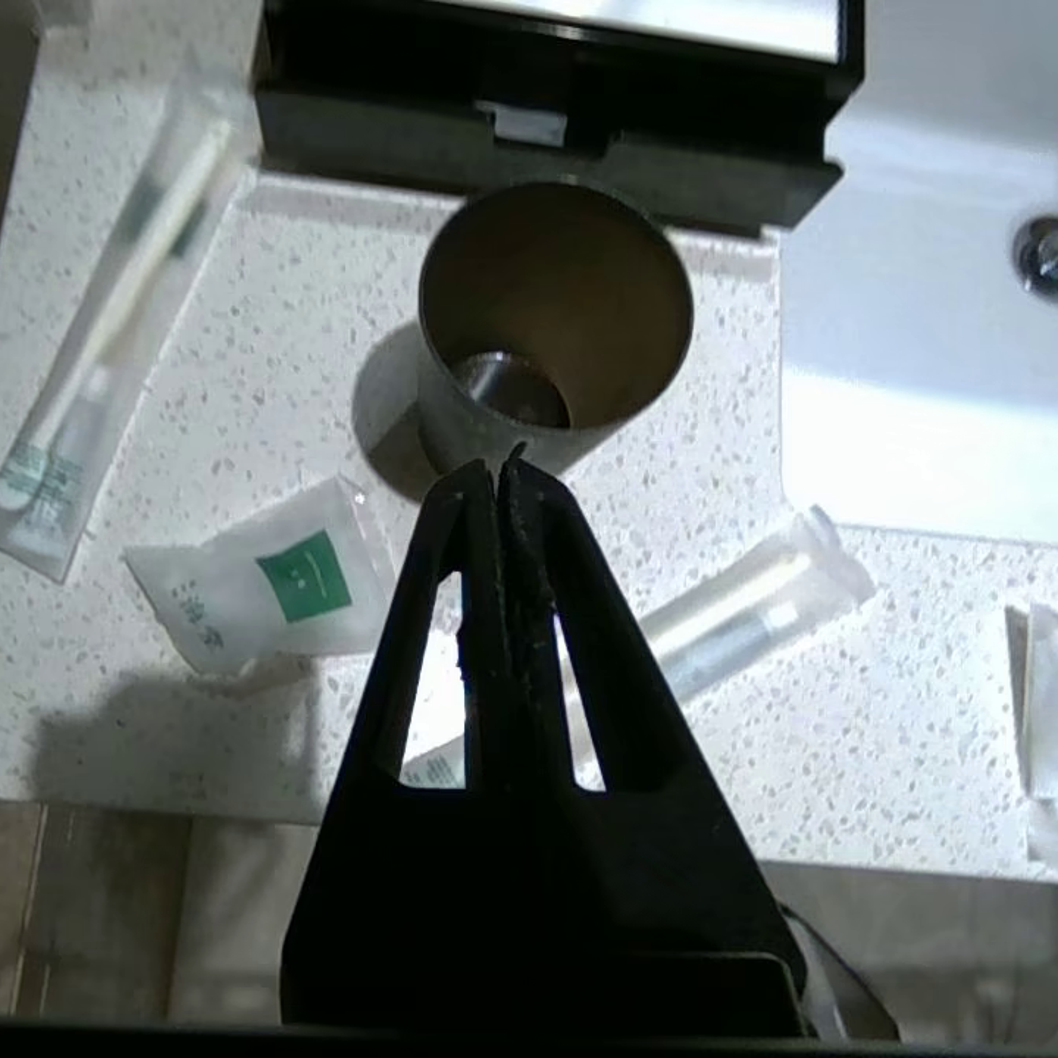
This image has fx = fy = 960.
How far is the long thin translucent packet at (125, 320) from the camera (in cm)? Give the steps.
True size ≈ 20.6 cm
Opposite edges: (17, 559), (232, 86)
Apparent size = sqrt((232 - 17)^2 + (559 - 86)^2) = 520 px
Depth = focal length * true size / apparent size = 960 * 20.6 / 520 = 38.0 cm
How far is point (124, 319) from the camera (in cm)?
35.6
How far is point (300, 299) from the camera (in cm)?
37.5
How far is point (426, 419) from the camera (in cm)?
32.6
